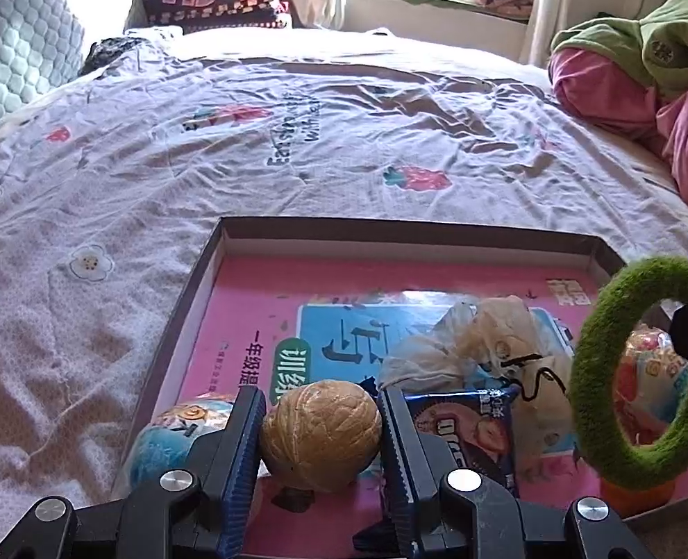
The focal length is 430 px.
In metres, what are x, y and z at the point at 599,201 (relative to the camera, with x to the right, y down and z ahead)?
(0.304, -0.093, 0.439)

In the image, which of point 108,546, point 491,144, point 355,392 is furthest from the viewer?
point 491,144

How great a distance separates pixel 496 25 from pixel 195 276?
3007 mm

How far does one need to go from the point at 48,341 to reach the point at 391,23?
9.188ft

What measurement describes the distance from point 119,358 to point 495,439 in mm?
194

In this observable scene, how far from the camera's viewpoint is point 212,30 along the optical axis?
1386 mm

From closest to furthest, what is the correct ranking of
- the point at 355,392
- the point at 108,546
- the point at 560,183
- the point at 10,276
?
the point at 108,546, the point at 355,392, the point at 10,276, the point at 560,183

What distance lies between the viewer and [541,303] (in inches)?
10.96

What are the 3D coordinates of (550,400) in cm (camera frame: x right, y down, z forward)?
(9.1, 5.2, 16.8)

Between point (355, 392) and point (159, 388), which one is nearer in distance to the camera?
point (355, 392)

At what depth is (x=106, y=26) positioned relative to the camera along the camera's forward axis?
104.3cm

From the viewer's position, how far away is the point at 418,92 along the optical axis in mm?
642

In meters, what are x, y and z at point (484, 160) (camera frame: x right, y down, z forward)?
(0.174, -0.146, 0.494)

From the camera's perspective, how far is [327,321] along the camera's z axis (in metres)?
0.255

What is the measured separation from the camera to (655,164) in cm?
64.2

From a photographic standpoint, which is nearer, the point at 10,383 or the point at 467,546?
the point at 467,546

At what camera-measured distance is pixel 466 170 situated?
464 millimetres

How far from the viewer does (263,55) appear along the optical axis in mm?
871

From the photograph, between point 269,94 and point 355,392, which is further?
point 269,94

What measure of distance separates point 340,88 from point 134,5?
4.058ft

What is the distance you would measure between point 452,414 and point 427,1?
290.3 centimetres

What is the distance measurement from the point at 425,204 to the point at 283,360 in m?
0.225

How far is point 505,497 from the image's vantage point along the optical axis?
71 millimetres
